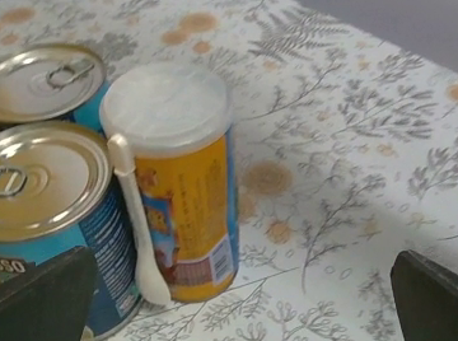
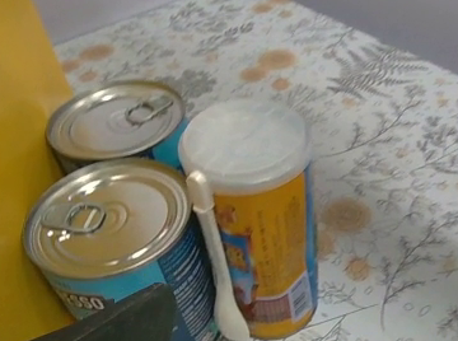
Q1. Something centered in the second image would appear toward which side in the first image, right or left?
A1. left

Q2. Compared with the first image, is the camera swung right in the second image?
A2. no

